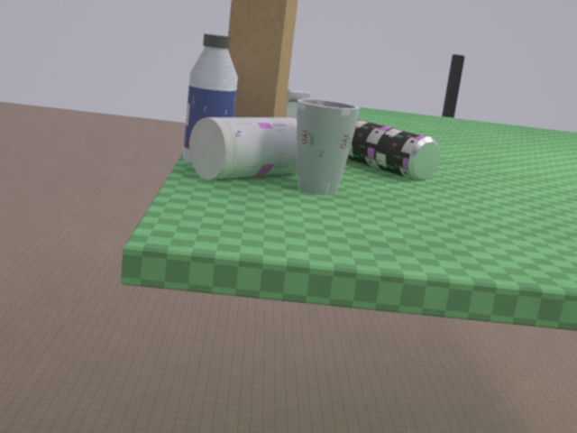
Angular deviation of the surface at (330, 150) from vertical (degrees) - 7°
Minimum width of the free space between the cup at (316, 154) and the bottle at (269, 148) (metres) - 0.016 m
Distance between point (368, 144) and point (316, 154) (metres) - 0.187 m
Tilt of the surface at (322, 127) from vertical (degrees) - 6°
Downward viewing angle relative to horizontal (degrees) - 15°
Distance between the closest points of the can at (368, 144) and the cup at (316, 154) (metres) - 0.117 m
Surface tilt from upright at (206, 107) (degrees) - 0°
